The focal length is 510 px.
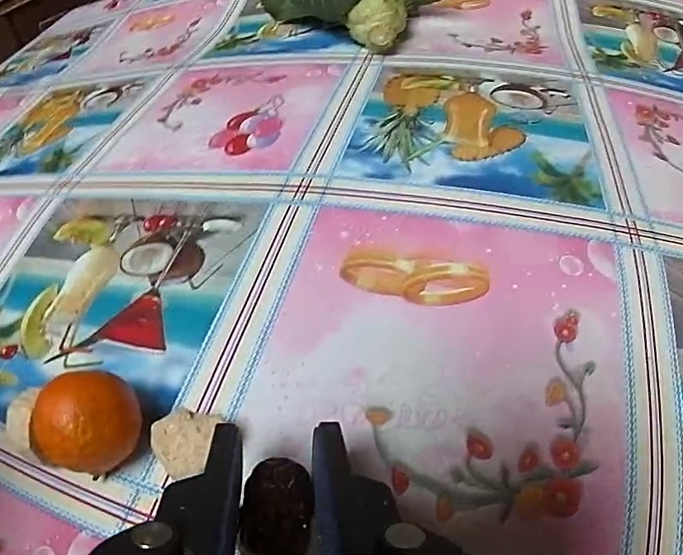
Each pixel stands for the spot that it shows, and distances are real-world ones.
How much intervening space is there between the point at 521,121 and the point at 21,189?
28.9cm

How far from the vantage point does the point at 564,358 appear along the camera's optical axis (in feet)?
0.50

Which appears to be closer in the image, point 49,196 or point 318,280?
point 318,280

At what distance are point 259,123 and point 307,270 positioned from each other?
119 millimetres

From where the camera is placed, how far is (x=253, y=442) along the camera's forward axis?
5.67 inches

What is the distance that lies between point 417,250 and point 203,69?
9.37 inches

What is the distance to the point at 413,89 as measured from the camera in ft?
0.92

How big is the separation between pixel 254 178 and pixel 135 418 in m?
0.13

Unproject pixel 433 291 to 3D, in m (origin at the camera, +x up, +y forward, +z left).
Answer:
(-0.005, 0.177, -0.033)

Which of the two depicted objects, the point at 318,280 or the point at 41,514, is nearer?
the point at 41,514

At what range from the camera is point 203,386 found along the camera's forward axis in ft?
0.52

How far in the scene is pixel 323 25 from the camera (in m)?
0.37

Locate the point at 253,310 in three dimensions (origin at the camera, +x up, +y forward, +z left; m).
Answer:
(-0.012, 0.178, 0.031)

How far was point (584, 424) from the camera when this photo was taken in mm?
137

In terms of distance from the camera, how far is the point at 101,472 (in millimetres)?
130

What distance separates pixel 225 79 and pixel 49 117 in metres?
0.15

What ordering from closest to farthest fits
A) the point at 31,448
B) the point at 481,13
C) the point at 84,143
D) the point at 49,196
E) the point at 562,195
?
the point at 31,448, the point at 562,195, the point at 49,196, the point at 84,143, the point at 481,13

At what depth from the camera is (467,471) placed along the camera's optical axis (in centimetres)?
13.2

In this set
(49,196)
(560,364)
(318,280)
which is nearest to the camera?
(560,364)

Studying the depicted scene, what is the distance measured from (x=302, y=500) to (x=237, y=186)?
157mm

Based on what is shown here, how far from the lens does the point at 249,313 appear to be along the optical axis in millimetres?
178

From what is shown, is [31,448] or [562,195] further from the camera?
[562,195]

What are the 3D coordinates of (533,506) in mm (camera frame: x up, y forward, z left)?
(-61, 123, -55)
